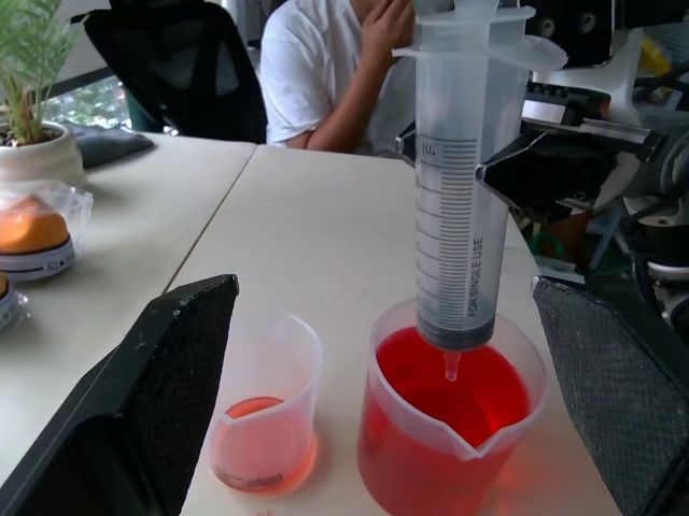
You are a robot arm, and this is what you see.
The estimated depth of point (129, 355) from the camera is 0.064 m.
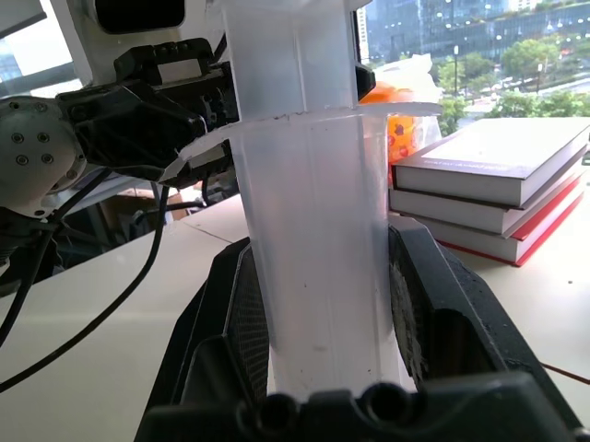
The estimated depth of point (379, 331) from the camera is 0.090 m.
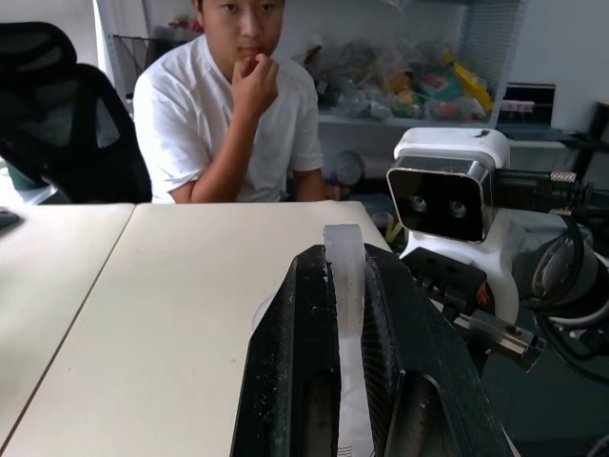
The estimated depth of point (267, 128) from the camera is 0.888 m.
